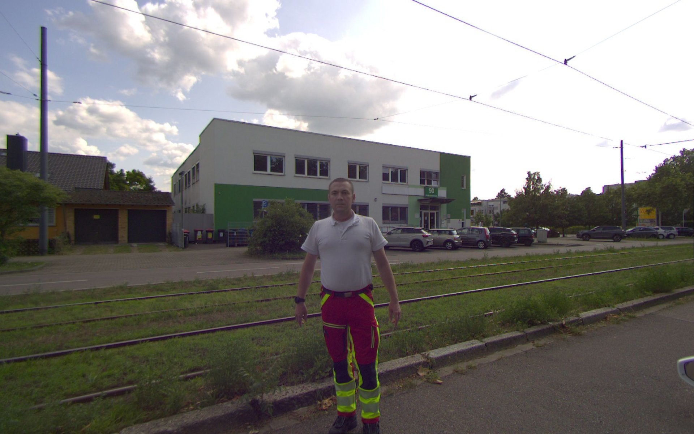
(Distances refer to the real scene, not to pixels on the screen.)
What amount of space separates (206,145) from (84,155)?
40.4ft

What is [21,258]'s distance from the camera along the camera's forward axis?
1567cm

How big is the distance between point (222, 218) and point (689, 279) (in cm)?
2625

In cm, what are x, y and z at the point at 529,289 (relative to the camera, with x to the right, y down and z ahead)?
(394, 148, 779)

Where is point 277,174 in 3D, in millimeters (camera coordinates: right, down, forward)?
(-6059, -3613, 29932)

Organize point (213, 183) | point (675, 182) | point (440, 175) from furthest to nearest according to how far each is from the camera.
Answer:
point (675, 182), point (440, 175), point (213, 183)

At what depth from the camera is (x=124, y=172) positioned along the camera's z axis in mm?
41840

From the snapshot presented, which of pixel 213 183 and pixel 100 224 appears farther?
pixel 213 183

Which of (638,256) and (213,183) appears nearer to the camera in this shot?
(638,256)

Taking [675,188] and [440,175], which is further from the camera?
[675,188]

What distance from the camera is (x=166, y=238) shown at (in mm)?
25560

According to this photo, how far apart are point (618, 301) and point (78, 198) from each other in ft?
90.5

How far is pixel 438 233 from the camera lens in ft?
81.4

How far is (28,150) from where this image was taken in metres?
29.8

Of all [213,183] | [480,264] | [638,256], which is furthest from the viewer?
[213,183]

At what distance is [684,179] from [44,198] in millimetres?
65046

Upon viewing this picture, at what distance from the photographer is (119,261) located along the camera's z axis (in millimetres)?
15005

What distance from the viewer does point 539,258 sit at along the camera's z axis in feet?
46.2

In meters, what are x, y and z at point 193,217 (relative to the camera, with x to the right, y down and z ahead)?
(-11.68, -0.18, 26.71)

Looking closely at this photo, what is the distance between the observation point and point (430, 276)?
9.15 metres

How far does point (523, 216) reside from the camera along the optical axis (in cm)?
4526

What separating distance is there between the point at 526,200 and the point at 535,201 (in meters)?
1.38

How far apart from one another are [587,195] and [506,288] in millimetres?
53994
